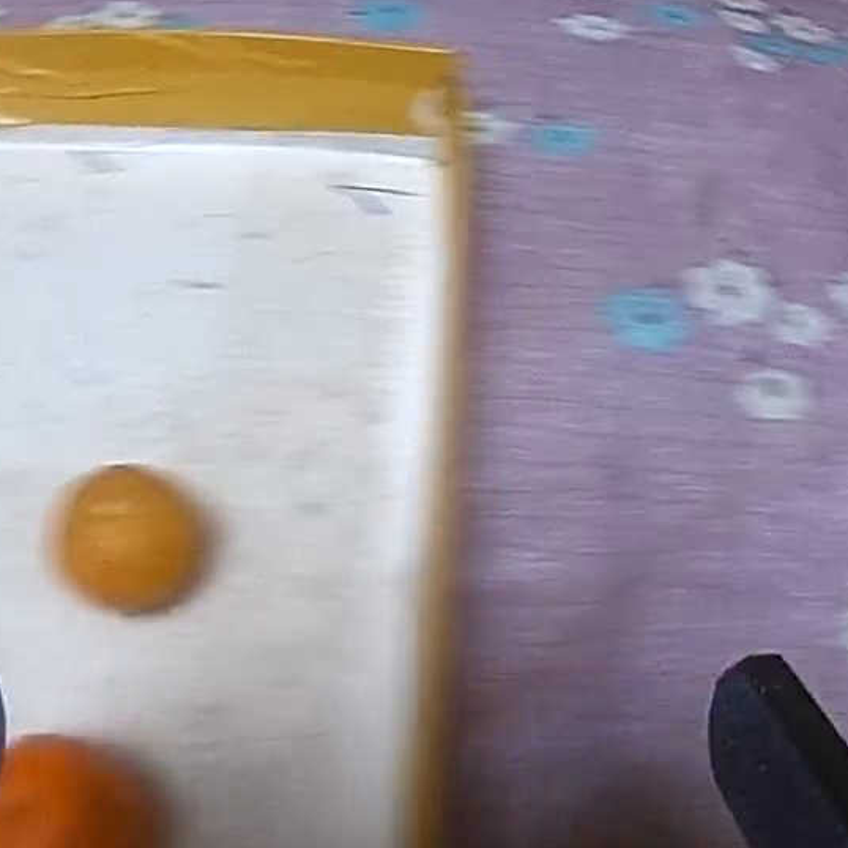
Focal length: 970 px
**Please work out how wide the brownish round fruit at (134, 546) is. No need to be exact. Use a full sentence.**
In reality, the brownish round fruit at (134, 546) is 3cm wide.

